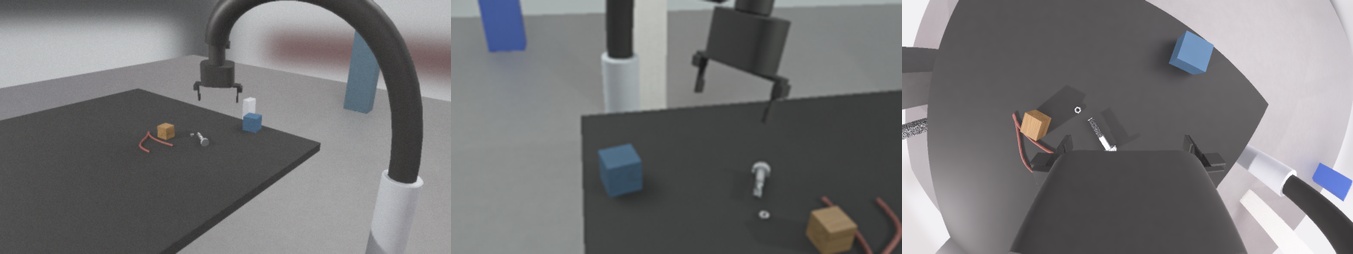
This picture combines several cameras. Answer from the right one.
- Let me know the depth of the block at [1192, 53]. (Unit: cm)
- 20.2 centimeters
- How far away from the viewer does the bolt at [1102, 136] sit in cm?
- 26.1 centimeters
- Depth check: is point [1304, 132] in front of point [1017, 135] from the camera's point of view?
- No
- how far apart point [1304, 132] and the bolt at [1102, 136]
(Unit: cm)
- 244.0 centimeters
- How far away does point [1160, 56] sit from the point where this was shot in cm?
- 24.7 centimeters
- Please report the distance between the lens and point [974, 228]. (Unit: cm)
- 36.9 centimeters
